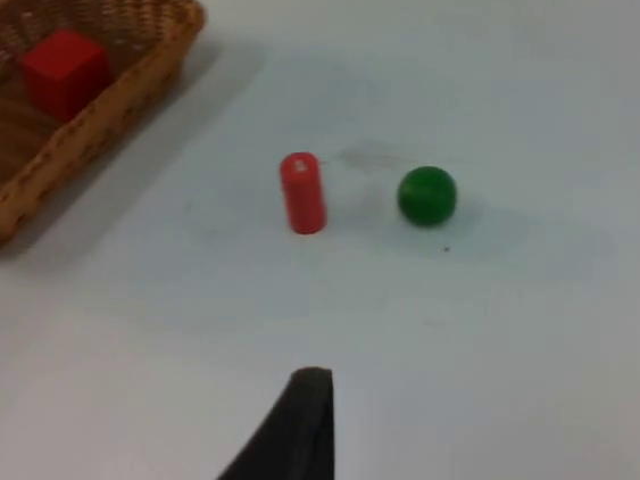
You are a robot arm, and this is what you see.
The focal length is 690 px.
The true width of the cylinder is three centimetres.
The straight-line distance between the ball seen at (426,197) and the cylinder seen at (302,195) is nine centimetres.
The span of the ball from edge to edge is four centimetres.
The camera sees the cylinder at a depth of forty-nine centimetres.
